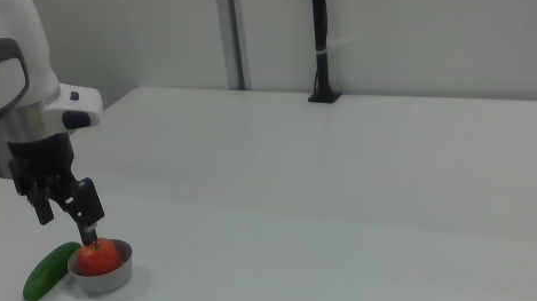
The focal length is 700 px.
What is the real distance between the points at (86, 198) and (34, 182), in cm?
7.9
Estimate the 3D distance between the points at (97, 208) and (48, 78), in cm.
17.7
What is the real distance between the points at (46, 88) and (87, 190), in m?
0.14
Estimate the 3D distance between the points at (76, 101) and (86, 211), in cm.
14.0
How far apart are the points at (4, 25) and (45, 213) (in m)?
0.31
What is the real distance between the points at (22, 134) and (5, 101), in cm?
9.0
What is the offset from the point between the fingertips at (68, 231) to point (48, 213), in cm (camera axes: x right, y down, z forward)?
-3.2, -2.7, 1.9
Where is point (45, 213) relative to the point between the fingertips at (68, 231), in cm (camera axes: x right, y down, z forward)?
-3.6, -2.6, 1.4
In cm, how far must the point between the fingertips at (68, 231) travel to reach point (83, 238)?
5.1
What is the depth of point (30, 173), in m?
0.87
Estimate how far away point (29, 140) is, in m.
0.84
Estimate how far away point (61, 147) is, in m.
0.87
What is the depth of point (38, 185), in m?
0.92
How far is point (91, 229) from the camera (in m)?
0.93
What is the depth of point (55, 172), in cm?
87.8
